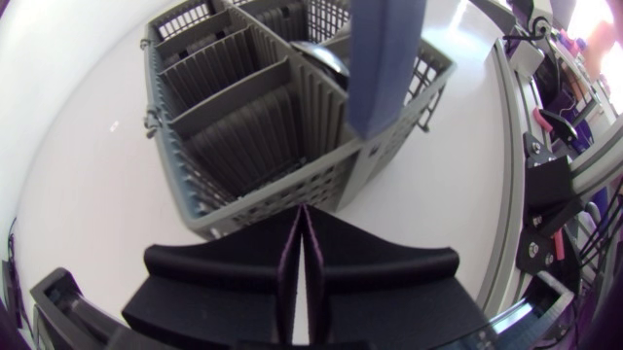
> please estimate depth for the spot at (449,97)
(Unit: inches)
About 9.2 in
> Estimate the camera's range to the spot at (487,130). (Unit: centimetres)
About 20.8 cm
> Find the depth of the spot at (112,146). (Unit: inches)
About 9.1 in
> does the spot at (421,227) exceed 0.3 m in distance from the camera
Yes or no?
No
